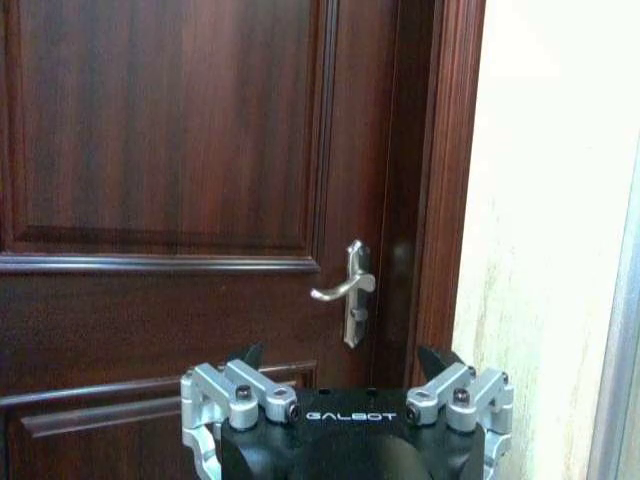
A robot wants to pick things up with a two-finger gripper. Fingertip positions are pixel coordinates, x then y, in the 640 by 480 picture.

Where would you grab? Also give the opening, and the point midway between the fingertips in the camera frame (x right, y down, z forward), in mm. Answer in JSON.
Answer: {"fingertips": [[331, 266], [348, 298]], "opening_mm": 56, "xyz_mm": [25, 50, 558]}

